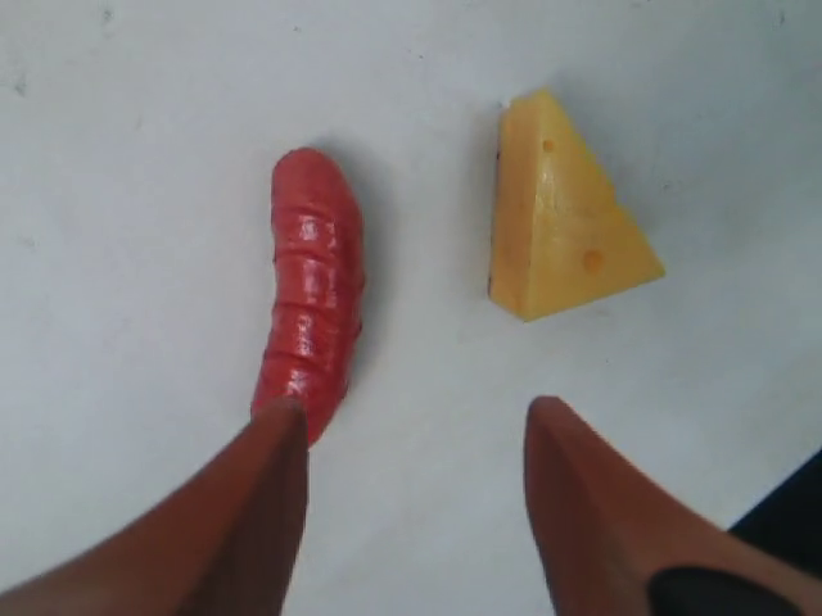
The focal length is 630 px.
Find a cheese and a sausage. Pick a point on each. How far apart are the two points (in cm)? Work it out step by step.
Cheese: at (569, 249), depth ≈ 19.1 cm
Sausage: at (315, 211), depth ≈ 17.8 cm
Difference across the image ≈ 7.6 cm
Depth difference = 19.1 - 17.8 = 1.3 cm
Distance = √(difference across the image² + depth difference²) = √(7.6² + 1.3²) = 7.7 cm
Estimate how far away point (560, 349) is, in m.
0.235
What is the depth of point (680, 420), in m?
0.251
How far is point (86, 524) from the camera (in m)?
0.204
